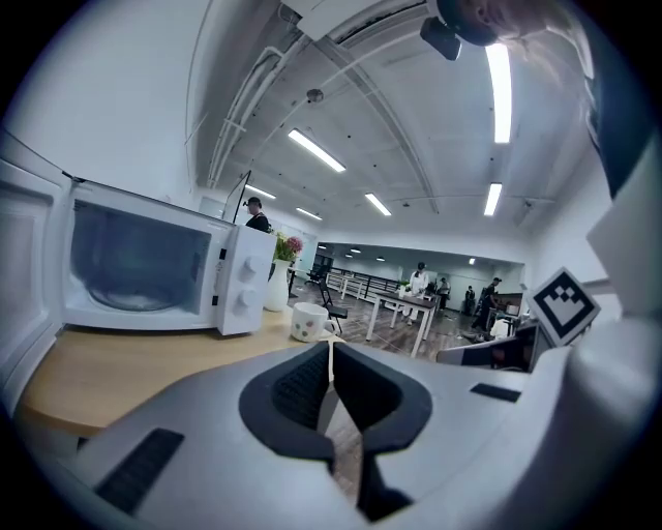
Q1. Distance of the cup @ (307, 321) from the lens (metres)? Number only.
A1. 0.39

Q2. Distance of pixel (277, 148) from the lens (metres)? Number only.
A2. 3.31

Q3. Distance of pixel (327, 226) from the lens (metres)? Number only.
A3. 5.91

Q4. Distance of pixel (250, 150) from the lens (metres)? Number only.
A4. 3.45

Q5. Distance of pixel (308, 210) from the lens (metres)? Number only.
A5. 5.69

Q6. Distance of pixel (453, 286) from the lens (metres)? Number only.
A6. 4.72

